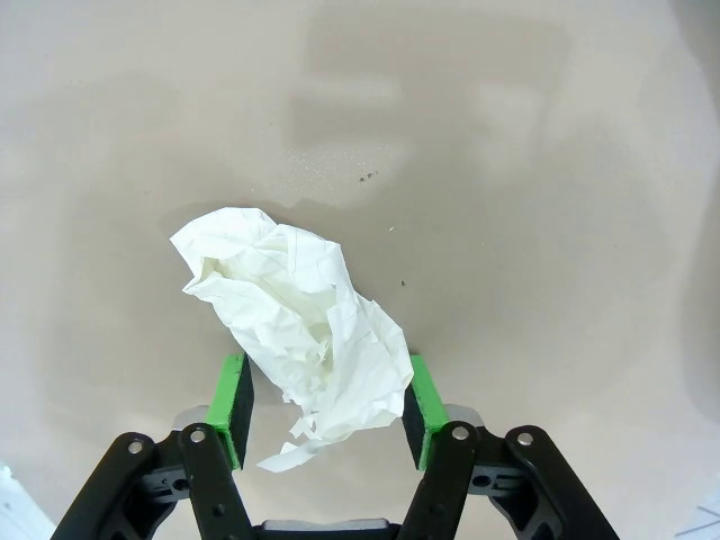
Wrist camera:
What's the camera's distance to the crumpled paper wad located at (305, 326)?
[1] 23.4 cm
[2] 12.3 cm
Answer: 2
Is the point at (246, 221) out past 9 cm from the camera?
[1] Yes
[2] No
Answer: 1
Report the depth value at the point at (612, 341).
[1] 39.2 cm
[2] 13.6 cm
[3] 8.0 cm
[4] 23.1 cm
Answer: 2
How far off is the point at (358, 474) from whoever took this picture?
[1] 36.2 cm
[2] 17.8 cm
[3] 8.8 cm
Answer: 2
